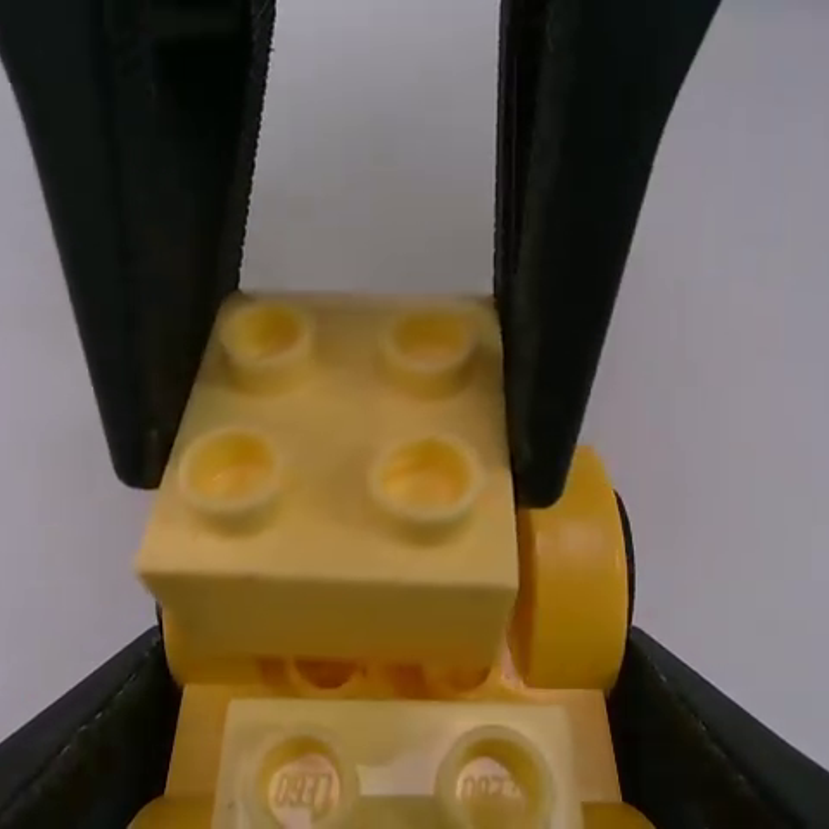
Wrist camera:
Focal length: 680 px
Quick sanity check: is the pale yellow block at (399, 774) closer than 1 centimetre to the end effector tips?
Nope.
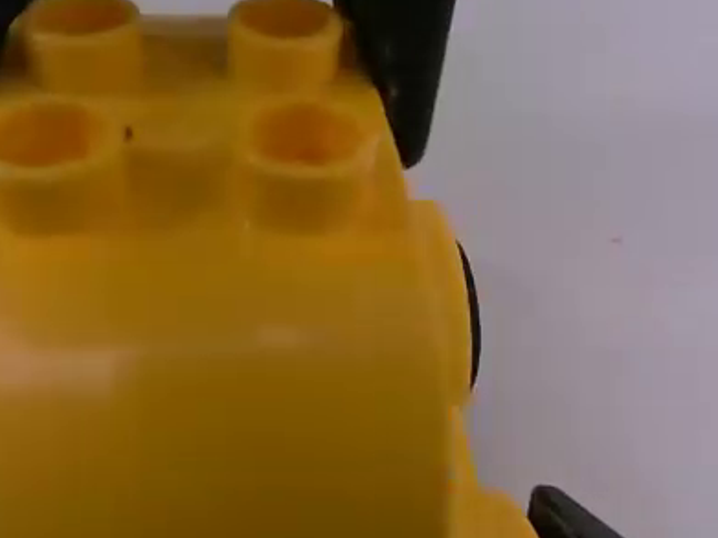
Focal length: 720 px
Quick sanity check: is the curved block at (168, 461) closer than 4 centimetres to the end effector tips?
Nope.
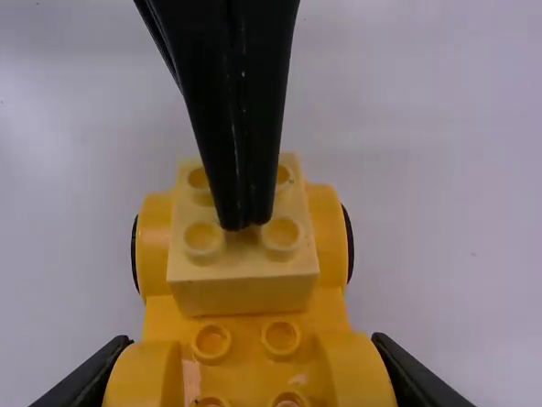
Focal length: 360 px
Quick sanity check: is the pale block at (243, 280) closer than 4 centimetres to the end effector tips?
Yep.
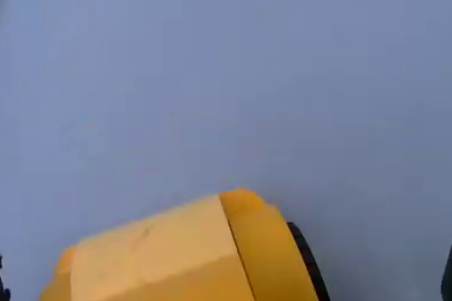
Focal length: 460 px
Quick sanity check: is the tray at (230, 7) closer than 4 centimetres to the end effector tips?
Nope.
